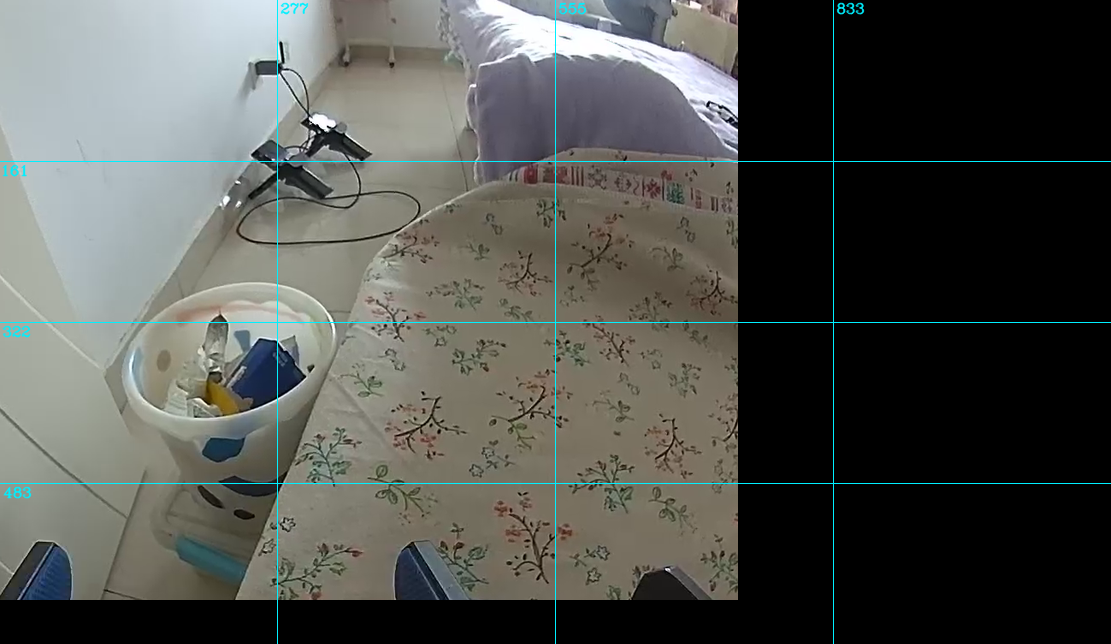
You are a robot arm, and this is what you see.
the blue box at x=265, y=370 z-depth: 16.9 inches
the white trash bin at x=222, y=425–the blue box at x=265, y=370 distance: 2.8 inches
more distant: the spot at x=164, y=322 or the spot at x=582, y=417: the spot at x=164, y=322
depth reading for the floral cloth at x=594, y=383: 16.1 inches
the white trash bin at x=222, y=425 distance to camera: 14.7 inches
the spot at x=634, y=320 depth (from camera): 18.8 inches
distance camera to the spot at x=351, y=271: 44.6 inches
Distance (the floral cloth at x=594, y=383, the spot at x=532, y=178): 8.4 inches
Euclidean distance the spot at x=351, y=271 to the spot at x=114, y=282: 20.2 inches
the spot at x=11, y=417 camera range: 15.2 inches
